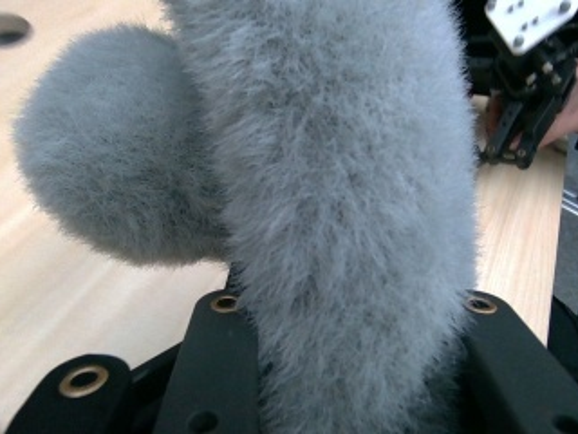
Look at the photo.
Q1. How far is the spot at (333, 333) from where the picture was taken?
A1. 6.4 centimeters.

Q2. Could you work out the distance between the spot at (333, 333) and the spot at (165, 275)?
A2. Approximately 21.2 centimeters.

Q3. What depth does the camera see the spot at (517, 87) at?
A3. That's 30.4 centimeters.

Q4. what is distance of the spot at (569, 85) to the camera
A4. It's roughly 29.0 centimeters from the lens.

